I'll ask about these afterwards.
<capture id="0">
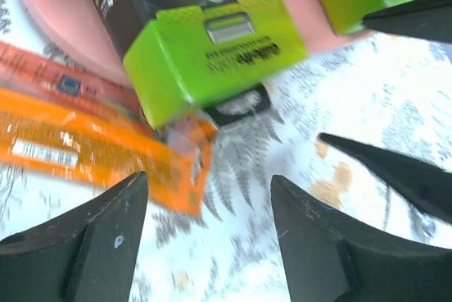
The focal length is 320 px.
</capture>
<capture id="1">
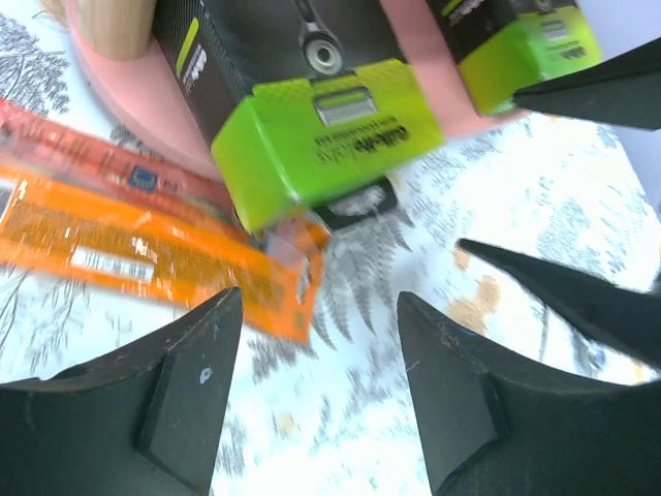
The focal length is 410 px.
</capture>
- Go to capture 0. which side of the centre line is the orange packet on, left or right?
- left
